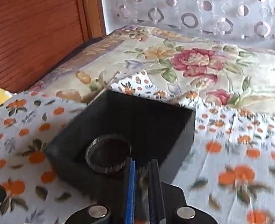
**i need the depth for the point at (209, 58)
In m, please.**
1.079 metres

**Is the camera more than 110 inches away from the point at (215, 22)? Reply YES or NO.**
NO

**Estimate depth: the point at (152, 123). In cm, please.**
29.2 centimetres

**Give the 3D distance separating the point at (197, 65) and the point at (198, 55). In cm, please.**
11.9 centimetres

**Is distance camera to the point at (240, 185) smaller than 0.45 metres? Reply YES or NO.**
YES

